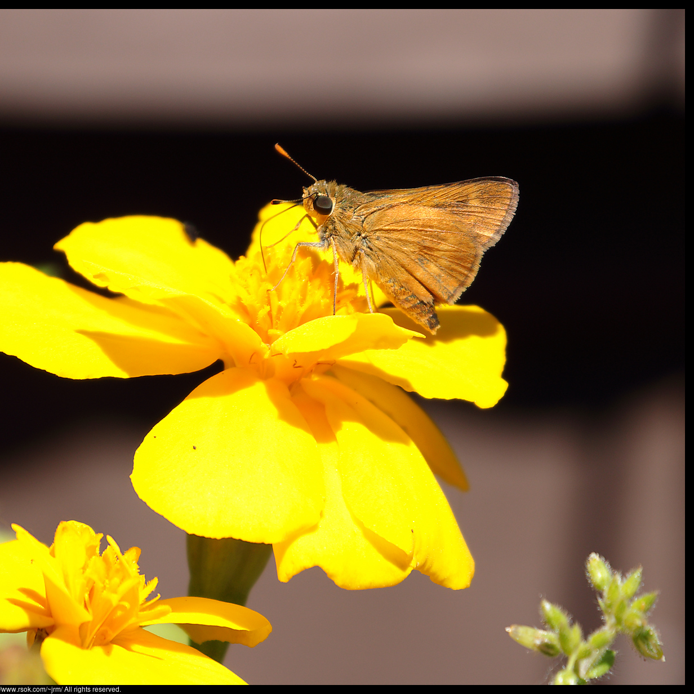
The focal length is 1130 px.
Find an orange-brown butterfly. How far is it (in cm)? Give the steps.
Location: (411, 236)
Edge pixels: (281, 239), (495, 241)
Span in pixels = √((495 - 281)² + (241 - 239)²) = 214 px
Physical span ≈ 2.2 cm
Depth = focal length × physical span / span in pixels = 1130 × 2.2 / 214 = 11.6 cm
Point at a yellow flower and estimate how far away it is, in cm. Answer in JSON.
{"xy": [270, 397], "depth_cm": 9.8}
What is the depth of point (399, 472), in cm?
9.6
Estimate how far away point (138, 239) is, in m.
0.11
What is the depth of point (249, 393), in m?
0.10
